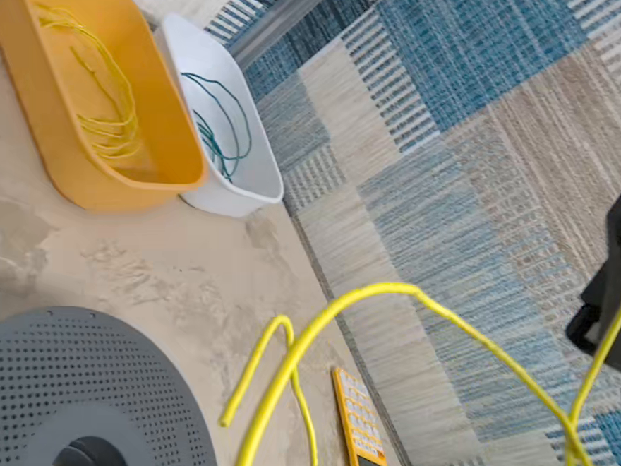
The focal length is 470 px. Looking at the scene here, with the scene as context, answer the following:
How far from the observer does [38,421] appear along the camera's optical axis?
8.83 inches

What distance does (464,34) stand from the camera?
723mm

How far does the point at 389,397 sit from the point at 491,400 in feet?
0.479

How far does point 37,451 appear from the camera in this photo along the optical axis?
8.56 inches

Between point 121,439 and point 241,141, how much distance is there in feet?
1.527

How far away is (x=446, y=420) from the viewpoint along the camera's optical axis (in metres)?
0.756

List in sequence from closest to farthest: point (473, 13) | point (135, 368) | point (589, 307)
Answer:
point (589, 307), point (135, 368), point (473, 13)

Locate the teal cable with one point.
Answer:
[216,154]

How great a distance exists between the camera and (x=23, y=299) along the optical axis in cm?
31.6

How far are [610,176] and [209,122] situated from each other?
514 millimetres

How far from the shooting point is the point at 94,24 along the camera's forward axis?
505 millimetres

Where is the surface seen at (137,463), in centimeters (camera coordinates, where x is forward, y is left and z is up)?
(26.6, 10.4, -13.0)

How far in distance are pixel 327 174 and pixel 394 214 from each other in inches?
5.08

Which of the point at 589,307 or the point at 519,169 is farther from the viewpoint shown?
the point at 519,169

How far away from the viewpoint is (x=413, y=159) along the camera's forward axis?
0.758 metres

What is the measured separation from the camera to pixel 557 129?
2.243 feet

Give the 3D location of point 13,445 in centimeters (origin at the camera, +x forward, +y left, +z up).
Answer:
(20.8, 14.7, -9.8)

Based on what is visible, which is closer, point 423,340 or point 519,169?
point 519,169
